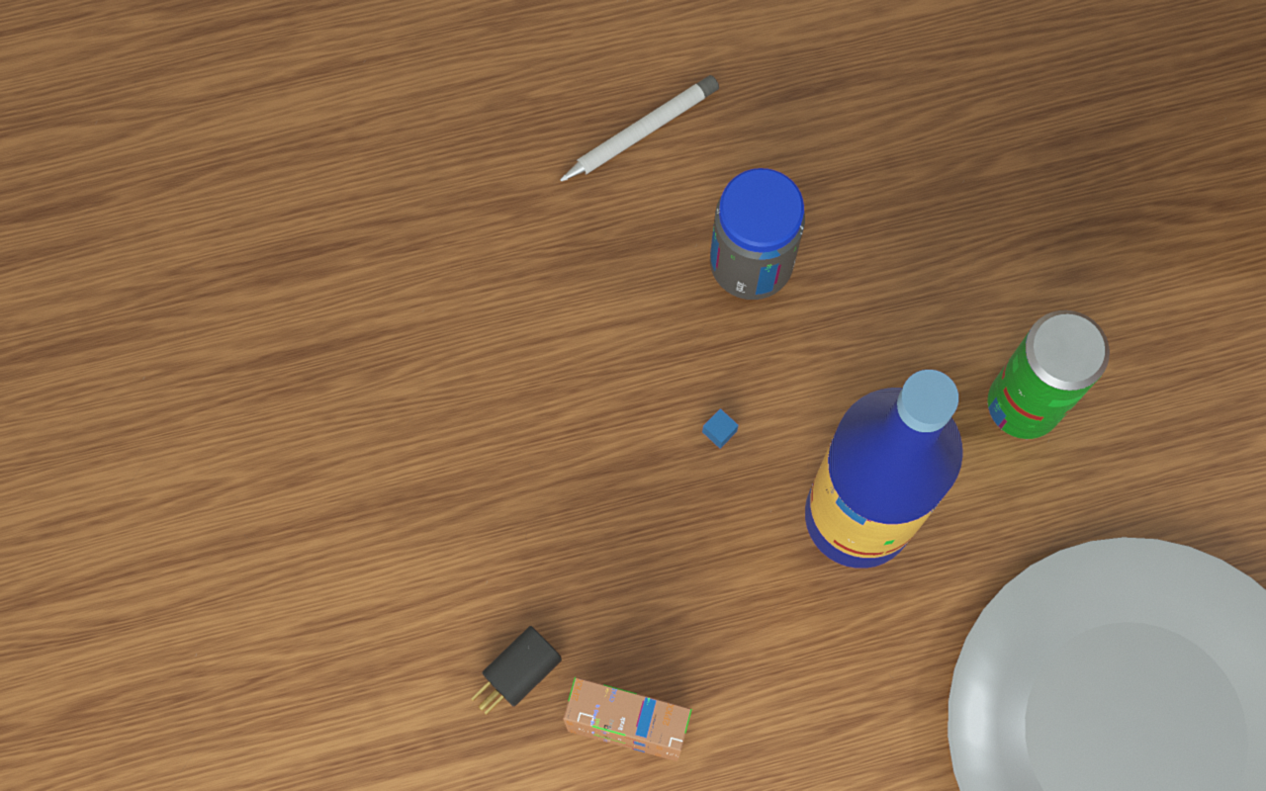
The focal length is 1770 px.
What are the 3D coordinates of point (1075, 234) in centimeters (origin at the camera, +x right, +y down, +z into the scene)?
(32.0, -11.6, 128.2)

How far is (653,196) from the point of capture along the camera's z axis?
1290 mm

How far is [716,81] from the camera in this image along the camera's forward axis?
1.30m

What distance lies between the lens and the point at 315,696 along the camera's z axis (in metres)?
1.19

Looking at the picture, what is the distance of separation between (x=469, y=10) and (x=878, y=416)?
1.687ft

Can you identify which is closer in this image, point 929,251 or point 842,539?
point 842,539

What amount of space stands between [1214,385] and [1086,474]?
11.5 cm

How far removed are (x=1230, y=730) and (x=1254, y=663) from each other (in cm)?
4.7

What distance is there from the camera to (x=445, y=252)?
4.193 ft

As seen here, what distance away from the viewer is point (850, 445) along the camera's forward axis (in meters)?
1.03

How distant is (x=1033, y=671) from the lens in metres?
1.19

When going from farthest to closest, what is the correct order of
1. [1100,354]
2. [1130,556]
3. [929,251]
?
[929,251]
[1130,556]
[1100,354]

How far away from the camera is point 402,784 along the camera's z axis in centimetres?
117.6

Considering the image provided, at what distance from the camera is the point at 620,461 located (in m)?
1.24

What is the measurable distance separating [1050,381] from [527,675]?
1.273 feet

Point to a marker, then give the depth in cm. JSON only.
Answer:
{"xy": [643, 127], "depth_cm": 129.2}

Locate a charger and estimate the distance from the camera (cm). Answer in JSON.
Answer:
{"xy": [518, 668], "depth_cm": 116.7}

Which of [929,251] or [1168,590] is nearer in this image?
[1168,590]

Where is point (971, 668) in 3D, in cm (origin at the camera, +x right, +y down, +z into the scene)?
(22.5, 18.2, 117.7)
